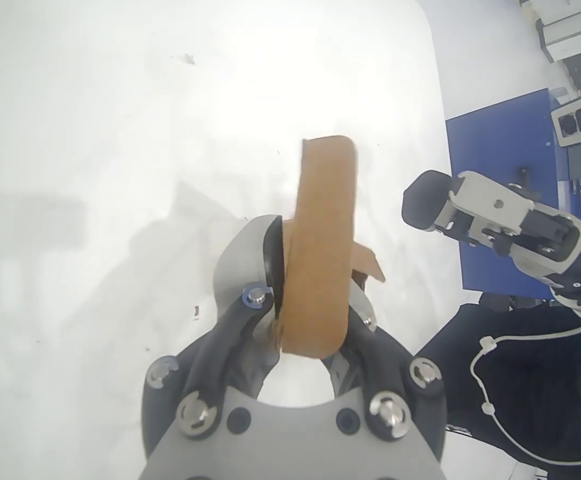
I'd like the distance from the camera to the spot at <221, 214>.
Approx. 22.8 cm.
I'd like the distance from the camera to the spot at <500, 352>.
Approx. 64.9 cm.
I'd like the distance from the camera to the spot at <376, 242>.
Approx. 35.4 cm.
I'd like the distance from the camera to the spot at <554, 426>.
Approx. 45.3 cm.
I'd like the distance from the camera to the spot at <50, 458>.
Approx. 15.4 cm.
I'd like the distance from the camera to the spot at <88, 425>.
Approx. 16.8 cm.
